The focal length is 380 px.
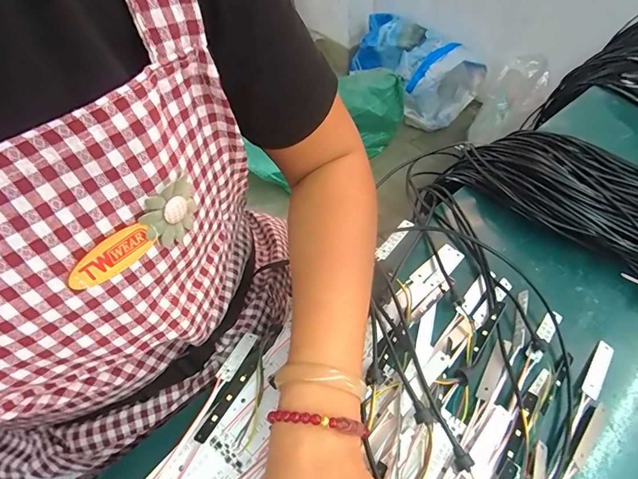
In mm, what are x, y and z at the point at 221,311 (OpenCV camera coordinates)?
(-77, 58, 316)

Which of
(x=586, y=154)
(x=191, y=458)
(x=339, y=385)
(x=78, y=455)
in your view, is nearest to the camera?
(x=339, y=385)

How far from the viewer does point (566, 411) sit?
0.922ft

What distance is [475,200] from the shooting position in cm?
42.6

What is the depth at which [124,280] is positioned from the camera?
0.205 metres

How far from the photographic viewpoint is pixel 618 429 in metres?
0.279

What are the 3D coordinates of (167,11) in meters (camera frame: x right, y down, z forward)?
(-0.068, -0.104, 0.180)

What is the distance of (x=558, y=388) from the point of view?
294mm

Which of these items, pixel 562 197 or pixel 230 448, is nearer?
pixel 230 448

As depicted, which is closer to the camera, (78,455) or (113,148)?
(113,148)

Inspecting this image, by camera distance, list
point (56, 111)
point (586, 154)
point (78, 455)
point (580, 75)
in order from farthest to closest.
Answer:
point (580, 75), point (586, 154), point (78, 455), point (56, 111)

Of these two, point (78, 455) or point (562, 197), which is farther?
point (562, 197)

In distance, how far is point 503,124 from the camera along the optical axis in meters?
1.278

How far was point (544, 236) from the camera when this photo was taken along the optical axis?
15.06 inches

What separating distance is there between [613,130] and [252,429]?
0.631m

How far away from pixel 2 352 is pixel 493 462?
29.9cm

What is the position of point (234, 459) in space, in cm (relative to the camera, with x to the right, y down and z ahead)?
(-5.8, 15.5, 27.5)

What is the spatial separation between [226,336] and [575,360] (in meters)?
0.312

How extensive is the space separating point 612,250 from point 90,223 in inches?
17.11

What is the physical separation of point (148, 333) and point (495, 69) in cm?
158.5

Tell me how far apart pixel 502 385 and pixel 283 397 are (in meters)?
0.178

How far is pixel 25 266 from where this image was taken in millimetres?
177

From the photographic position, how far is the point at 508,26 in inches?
51.76
